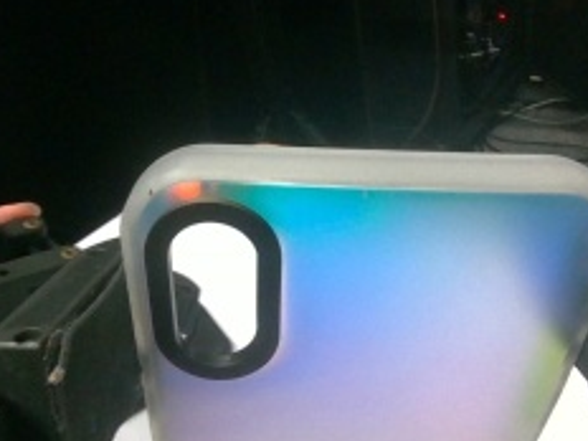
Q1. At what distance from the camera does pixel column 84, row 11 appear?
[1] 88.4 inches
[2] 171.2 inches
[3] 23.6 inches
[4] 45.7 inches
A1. [4]

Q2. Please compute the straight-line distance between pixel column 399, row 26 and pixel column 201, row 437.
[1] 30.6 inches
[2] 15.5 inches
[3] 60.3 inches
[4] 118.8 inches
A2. [3]

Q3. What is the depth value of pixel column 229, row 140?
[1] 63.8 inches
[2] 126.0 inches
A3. [1]

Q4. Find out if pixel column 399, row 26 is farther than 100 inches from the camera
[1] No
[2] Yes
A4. [1]

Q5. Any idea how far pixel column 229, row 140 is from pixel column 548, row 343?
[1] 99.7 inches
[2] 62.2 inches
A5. [2]

